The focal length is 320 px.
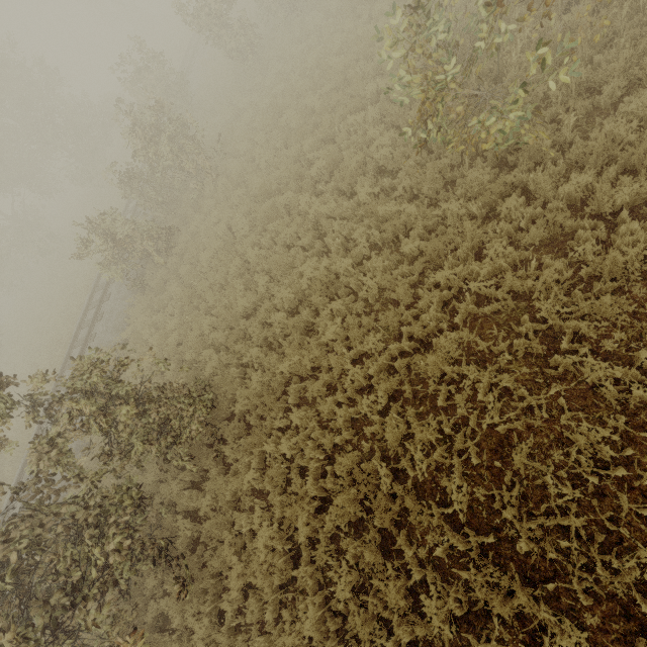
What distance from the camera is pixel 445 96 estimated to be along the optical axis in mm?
5535

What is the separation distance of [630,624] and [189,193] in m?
17.7

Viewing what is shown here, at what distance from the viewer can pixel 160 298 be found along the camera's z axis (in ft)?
42.1

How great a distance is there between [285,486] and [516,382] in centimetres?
493

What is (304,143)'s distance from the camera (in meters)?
10.8

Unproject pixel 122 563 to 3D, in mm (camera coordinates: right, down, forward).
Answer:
(-3499, 4186, 5641)

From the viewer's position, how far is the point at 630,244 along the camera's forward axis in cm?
450

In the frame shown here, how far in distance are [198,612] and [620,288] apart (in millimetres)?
9882

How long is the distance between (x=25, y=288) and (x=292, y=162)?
3166cm

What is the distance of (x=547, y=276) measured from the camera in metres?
5.36

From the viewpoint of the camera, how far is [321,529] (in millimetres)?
5969

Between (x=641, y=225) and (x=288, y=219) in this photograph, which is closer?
(x=641, y=225)

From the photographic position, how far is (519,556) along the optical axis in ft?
14.4

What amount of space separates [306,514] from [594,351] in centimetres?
539

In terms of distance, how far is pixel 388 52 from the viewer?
34.6 ft

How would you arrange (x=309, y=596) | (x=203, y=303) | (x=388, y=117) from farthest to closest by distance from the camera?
(x=203, y=303)
(x=388, y=117)
(x=309, y=596)

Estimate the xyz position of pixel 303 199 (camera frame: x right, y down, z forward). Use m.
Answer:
(-0.57, -3.58, 9.36)

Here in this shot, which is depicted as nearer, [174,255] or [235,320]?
[235,320]

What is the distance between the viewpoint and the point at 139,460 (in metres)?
7.21

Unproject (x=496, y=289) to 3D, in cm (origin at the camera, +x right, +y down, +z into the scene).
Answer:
(317, -62, 591)

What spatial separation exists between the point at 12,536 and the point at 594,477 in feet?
27.3

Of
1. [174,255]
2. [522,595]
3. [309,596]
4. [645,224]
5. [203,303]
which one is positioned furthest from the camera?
[174,255]

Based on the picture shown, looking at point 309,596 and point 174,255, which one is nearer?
point 309,596
